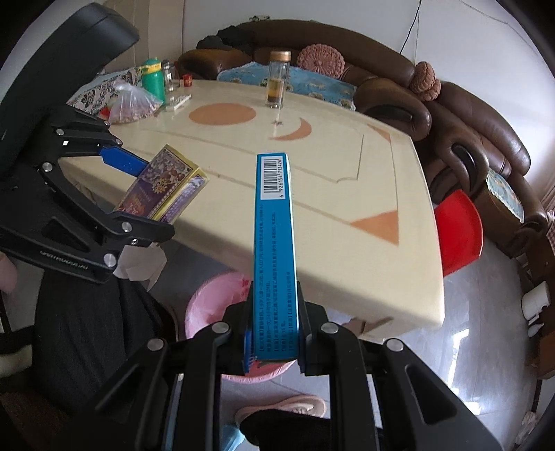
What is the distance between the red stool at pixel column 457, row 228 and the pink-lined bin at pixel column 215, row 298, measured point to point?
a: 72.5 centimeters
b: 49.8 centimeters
a
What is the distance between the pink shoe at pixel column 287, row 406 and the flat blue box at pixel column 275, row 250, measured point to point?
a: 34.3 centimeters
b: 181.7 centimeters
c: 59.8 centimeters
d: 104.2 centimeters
c
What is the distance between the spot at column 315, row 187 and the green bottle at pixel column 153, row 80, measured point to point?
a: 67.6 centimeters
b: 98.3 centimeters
a
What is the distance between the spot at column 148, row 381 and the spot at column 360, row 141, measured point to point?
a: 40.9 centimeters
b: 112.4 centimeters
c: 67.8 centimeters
c
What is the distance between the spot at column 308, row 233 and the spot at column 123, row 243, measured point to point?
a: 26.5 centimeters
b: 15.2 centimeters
a
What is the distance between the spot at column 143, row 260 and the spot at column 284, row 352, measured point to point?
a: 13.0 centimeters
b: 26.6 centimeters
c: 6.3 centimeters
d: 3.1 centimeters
a
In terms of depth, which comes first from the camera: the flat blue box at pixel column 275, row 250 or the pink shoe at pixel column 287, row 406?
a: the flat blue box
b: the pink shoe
a
